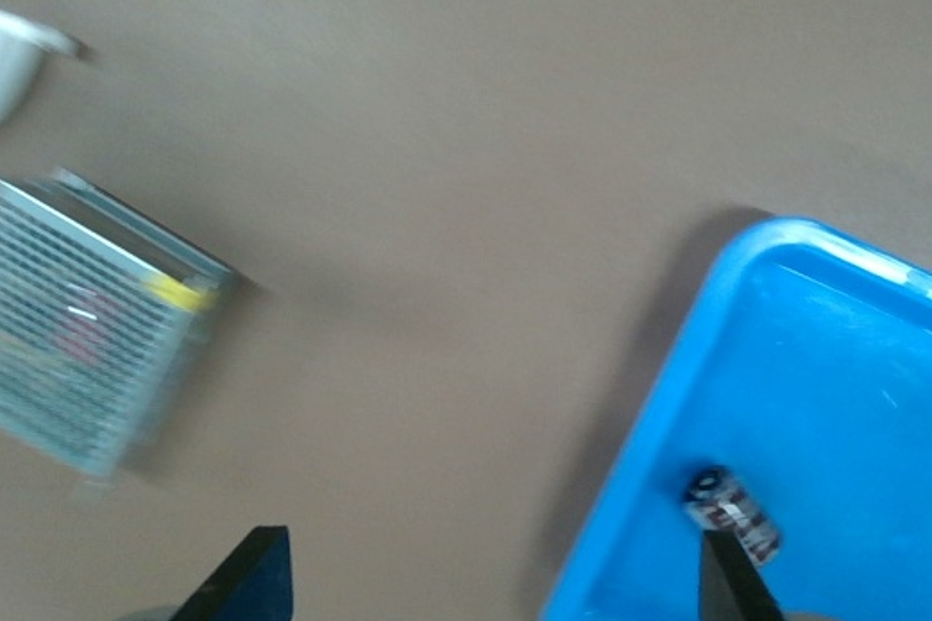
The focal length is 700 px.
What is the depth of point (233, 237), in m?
0.35
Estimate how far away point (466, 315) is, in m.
0.35
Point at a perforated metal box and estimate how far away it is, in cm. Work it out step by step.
Location: (90, 305)
Endpoints: (3, 427), (126, 207)
Size in pixels = sqrt((126 - 3)^2 + (427 - 207)^2) = 252 px
Physical size ≈ 12.4 cm
Distance from the camera = focal length * physical size / size in pixels = 700 * 12.4 / 252 = 34.4 cm
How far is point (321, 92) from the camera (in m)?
0.34
